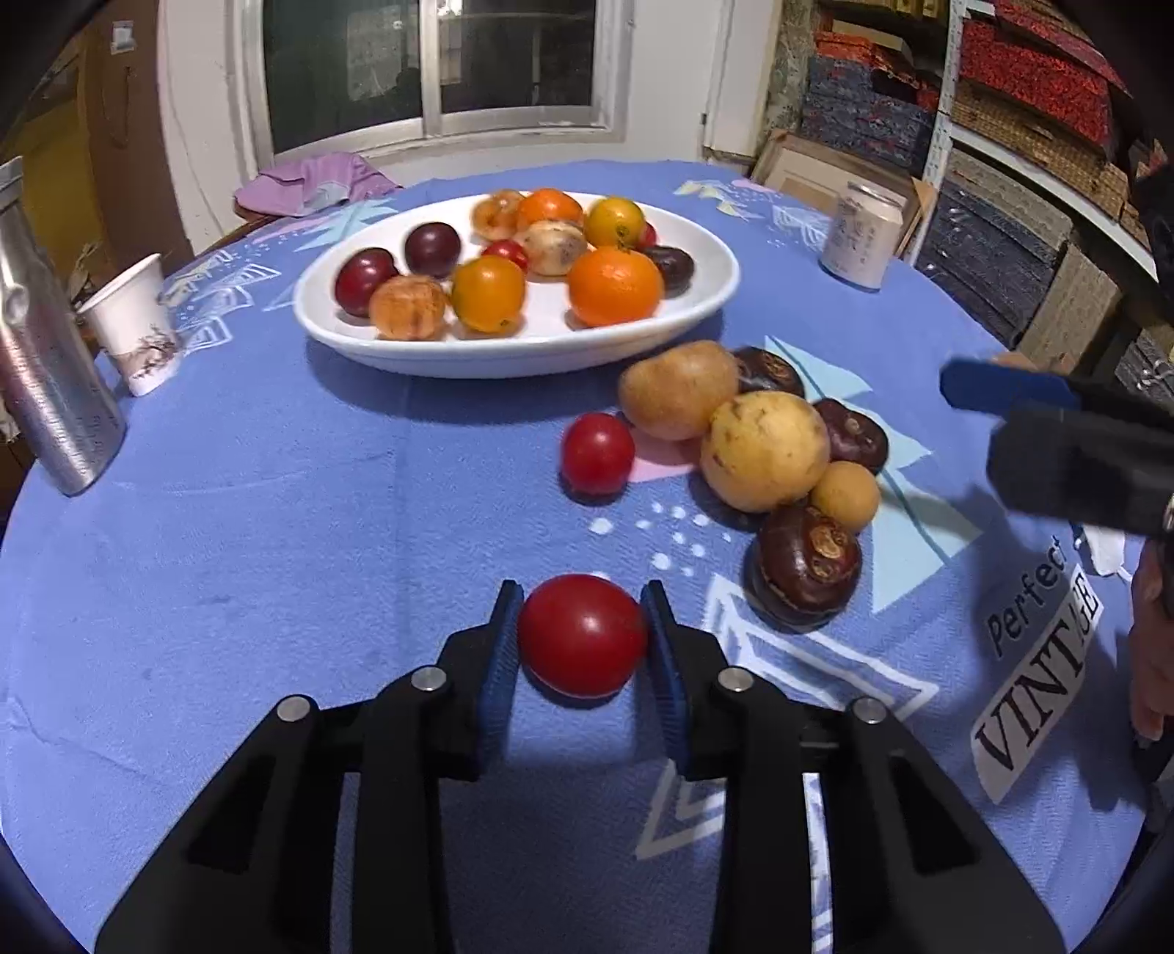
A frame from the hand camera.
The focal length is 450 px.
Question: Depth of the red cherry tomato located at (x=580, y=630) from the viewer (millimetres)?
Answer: roughly 98 millimetres

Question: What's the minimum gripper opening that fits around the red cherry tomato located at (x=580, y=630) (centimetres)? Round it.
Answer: roughly 3 centimetres

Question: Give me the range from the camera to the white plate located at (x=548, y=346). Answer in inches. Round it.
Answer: roughly 6 inches

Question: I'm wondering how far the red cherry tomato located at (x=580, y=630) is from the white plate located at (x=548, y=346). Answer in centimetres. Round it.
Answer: roughly 10 centimetres

